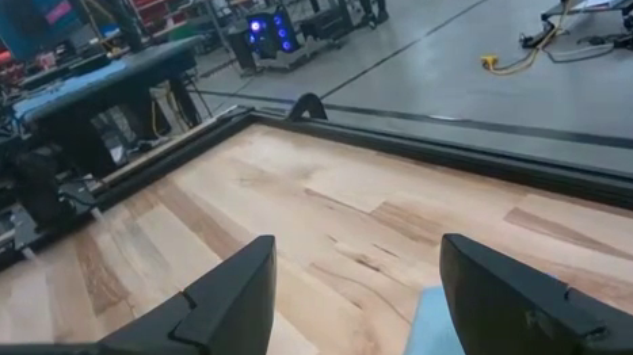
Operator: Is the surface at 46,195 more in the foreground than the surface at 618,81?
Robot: Yep
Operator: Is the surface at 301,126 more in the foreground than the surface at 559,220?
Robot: Nope
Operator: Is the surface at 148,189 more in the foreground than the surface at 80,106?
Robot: Yep
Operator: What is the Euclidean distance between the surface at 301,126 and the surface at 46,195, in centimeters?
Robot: Measured point to point, the surface at 301,126 and the surface at 46,195 are 39.9 cm apart.
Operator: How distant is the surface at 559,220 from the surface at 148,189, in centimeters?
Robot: A string stretched from the surface at 148,189 to the surface at 559,220 would measure 60.7 cm.
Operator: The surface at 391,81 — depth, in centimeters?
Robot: Judging by eye, the surface at 391,81 is 348.8 cm from the camera.
